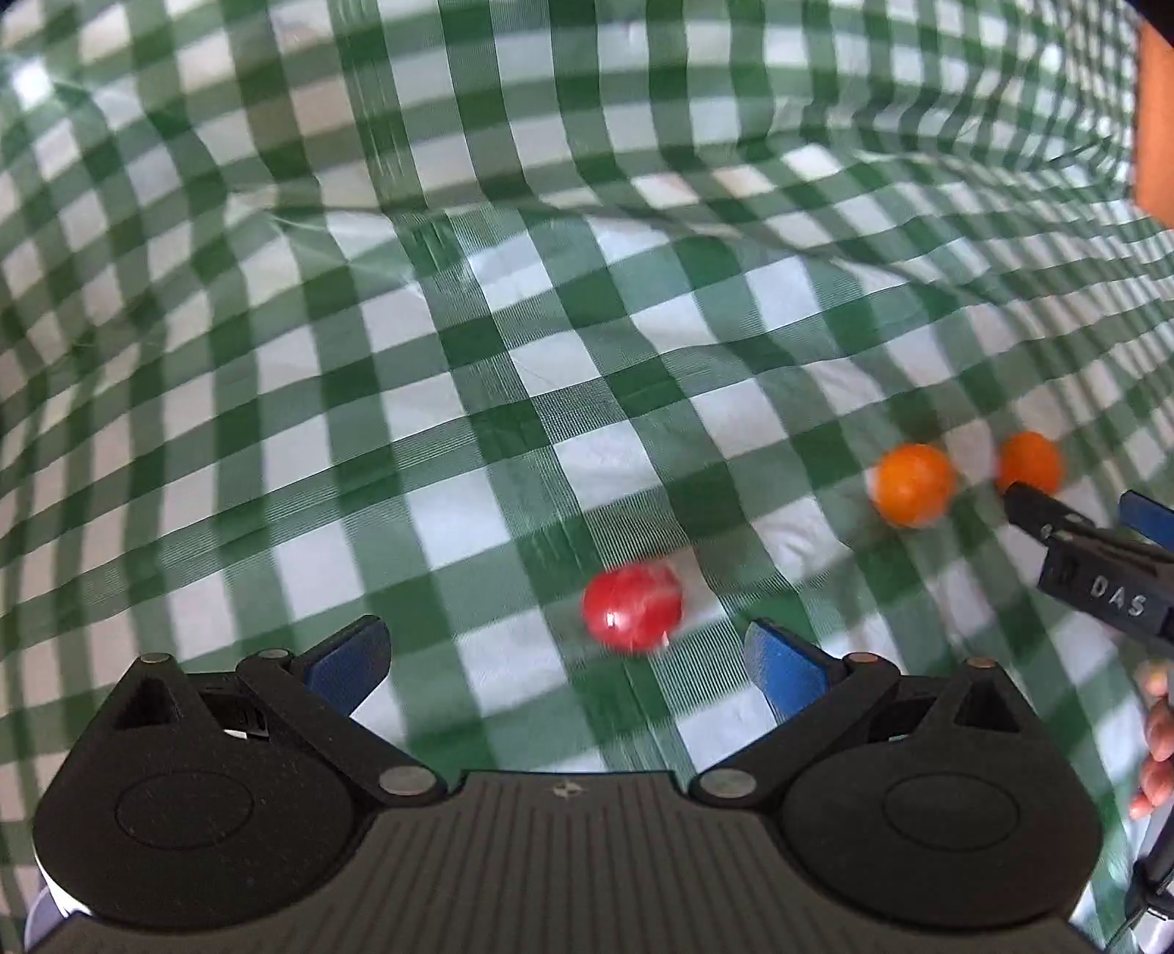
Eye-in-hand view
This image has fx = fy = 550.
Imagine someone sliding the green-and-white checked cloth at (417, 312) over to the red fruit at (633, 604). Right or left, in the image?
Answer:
Right
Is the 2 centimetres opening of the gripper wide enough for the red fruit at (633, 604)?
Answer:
No
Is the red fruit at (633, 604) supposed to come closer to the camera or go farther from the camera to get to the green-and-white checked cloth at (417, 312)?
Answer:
Farther
